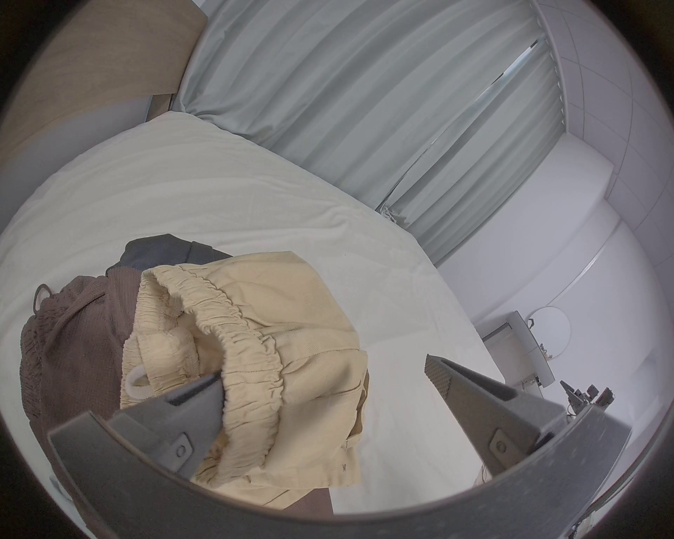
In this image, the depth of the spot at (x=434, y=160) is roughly 1.089 m.
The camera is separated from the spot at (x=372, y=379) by 0.298 m.
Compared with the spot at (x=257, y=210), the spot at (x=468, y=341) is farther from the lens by 0.342 m.
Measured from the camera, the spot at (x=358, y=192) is 1.213 m away.
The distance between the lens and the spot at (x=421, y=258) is 1.223 m.
